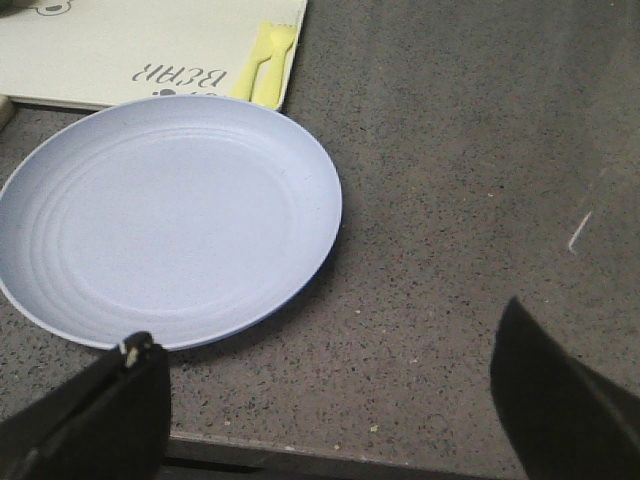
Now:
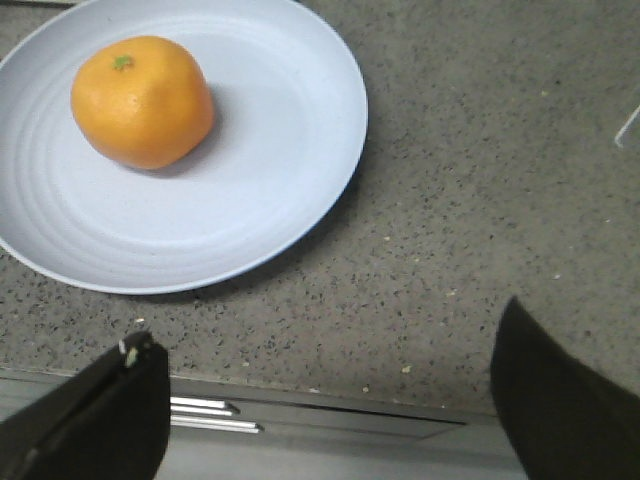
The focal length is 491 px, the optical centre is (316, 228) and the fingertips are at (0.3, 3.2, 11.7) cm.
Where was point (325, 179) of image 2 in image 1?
[304, 258]
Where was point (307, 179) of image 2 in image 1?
[289, 259]
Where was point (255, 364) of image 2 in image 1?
[236, 423]
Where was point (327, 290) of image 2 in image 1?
[304, 356]
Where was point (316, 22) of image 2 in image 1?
[300, 131]
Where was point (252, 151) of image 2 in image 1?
[241, 234]
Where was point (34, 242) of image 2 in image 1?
[42, 308]
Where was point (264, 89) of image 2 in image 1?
[253, 184]
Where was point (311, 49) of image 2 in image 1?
[295, 153]
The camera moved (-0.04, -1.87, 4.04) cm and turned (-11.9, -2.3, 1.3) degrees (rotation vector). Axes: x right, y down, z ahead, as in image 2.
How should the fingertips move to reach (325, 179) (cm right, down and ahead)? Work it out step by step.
In image 1: (304, 258)
Lens distortion: small
Without the rotation = (304, 258) rotated by (11.9, 2.3, -1.3) degrees = (323, 156)
Disparity in y = 156 - 179 = -23 px
Pixels from centre = 156 - 228 = -72 px
Depth = (focal length * move down - pixels from centre * move ahead) / disparity = (491 * (-1.87) - (-72) * 4.04) / (-23) = (-918.17 - (-290.88)) / (-23) = -627.29 / (-23) = 27.3 cm
Right of the camera = (x - centre x) * depth / focal length = (325 - 316) * 27.3 / 491 = 0.5 cm
Down from the camera = (y - centre y) * depth / focal length = (179 - 228) * 27.3 / 491 = -2.7 cm
From the fingertips = (right, down, depth) - fingertips = (0.5, -2.7, 27.3) - (0.3, 3.2, 11.7) = (0.2, -5.9, 15.6) cm
Would the fingertips close on that exact spot? no
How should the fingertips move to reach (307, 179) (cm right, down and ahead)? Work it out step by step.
In image 1: (289, 259)
Lens distortion: small
Without the rotation = (289, 259) rotated by (11.9, 2.3, -1.3) degrees = (308, 157)
Disparity in y = 157 - 179 = -22 px
Pixels from centre = 157 - 228 = -71 px
Depth = (focal length * move down - pixels from centre * move ahead) / disparity = (491 * (-1.87) - (-71) * 4.04) / (-22) = (-918.17 - (-286.84)) / (-22) = -631.33 / (-22) = 28.7 cm
Right of the camera = (x - centre x) * depth / focal length = (307 - 316) * 28.7 / 491 = -0.5 cm
Down from the camera = (y - centre y) * depth / focal length = (179 - 228) * 28.7 / 491 = -2.9 cm
From the fingertips = (right, down, depth) - fingertips = (-0.5, -2.9, 28.7) - (0.3, 3.2, 11.7) = (-0.8, -6.1, 17.0) cm
Would the fingertips close on that exact spot? no
